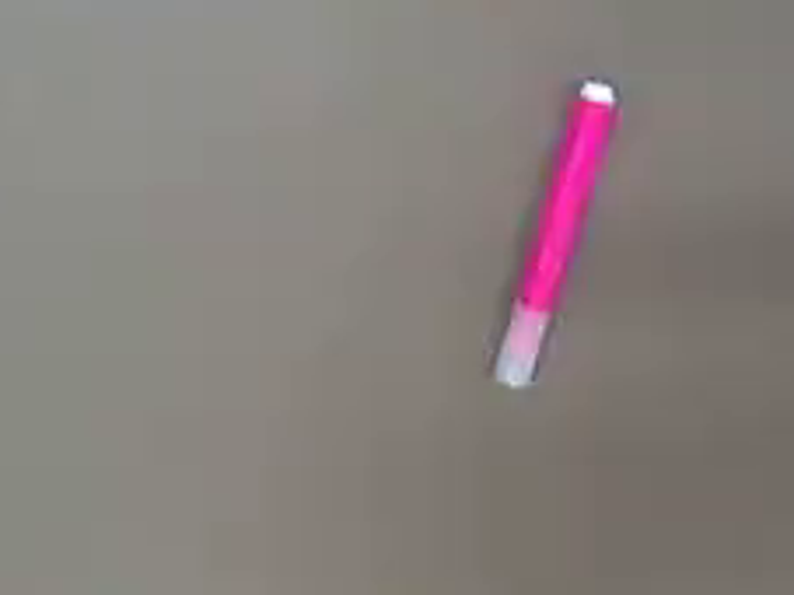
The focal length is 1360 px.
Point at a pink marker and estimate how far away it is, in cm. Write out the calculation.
Location: (589, 138)
Opposite edges: (511, 387), (603, 82)
Size in pixels = √((603 − 511)² + (387 − 82)²) = 319 px
Real size ≈ 13.4 cm
Distance = focal length × real size ÷ size in pixels = 1360 × 13.4 ÷ 319 = 57.1 cm
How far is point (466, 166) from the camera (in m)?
0.562
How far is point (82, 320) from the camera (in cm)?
57.5
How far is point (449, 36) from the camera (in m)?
0.547
